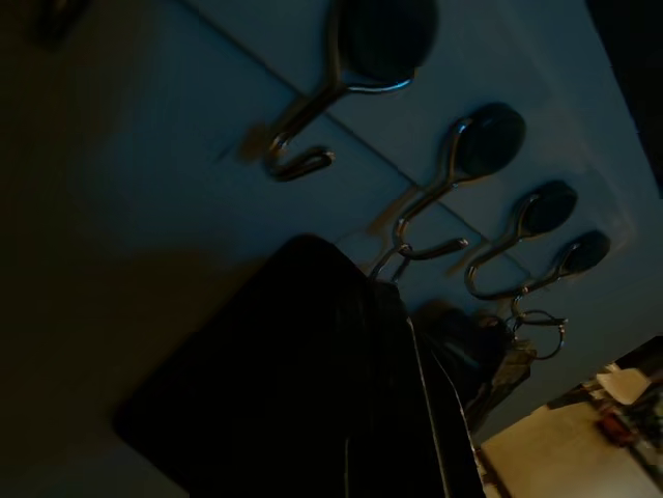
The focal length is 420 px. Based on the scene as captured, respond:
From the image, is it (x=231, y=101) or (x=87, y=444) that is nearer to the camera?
(x=231, y=101)

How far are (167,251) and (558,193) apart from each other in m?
0.129

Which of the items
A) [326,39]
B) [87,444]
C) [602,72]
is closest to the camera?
[326,39]

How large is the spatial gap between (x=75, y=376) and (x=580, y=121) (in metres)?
0.180

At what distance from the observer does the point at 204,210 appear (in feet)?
0.350

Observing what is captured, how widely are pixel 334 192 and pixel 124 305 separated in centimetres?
7.0

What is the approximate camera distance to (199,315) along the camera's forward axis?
12.8 centimetres

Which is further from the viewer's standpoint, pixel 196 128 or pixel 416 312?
pixel 416 312

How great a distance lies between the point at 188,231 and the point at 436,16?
0.078 meters

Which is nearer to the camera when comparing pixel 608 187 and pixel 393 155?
pixel 393 155

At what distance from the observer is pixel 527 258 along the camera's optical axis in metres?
0.175

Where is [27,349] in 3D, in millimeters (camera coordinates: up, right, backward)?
(-29, -90, -120)

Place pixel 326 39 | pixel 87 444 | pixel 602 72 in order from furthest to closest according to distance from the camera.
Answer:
pixel 87 444 > pixel 602 72 > pixel 326 39

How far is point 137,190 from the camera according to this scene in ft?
0.320

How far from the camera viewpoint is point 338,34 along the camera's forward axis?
0.081 metres

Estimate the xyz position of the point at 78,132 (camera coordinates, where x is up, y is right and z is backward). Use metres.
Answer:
(0.025, -0.054, -0.086)

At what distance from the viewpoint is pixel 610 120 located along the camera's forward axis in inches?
5.12

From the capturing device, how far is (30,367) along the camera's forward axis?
12.6 centimetres

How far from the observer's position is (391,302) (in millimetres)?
98

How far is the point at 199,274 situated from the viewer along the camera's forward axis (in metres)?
0.123

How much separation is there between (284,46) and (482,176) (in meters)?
0.071

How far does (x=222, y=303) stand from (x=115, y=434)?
86 millimetres

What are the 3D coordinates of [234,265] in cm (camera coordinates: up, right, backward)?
(-0.4, -3.0, -12.3)
